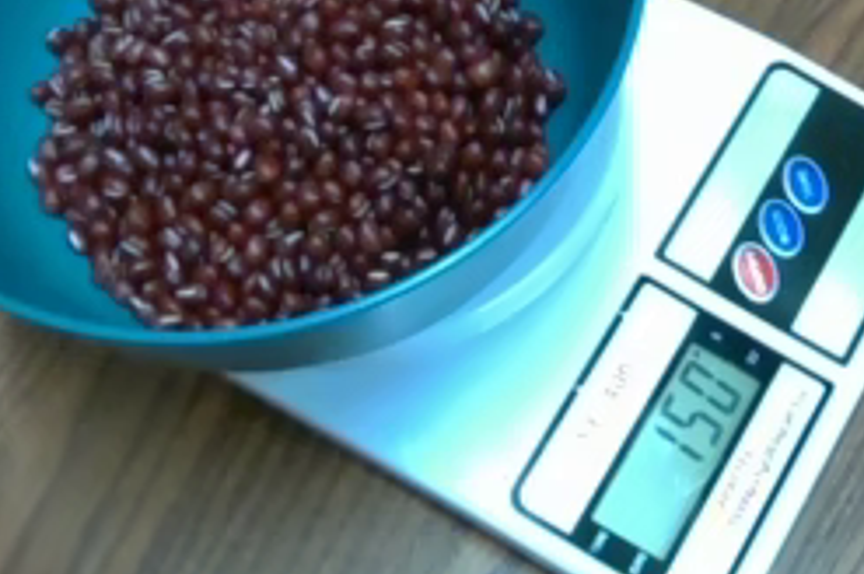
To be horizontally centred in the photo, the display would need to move left.
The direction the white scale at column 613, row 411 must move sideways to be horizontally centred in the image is left.
